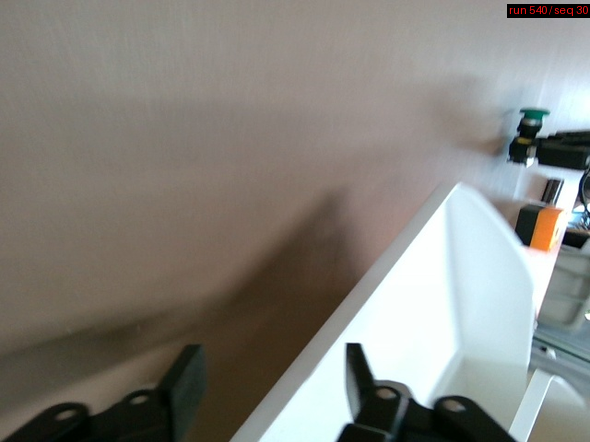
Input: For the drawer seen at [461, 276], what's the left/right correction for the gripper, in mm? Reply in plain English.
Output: 148 millimeters right to line up with the drawer seen at [461, 276].
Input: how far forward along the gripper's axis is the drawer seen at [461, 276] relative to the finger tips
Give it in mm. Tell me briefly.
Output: Still 138 millimeters.
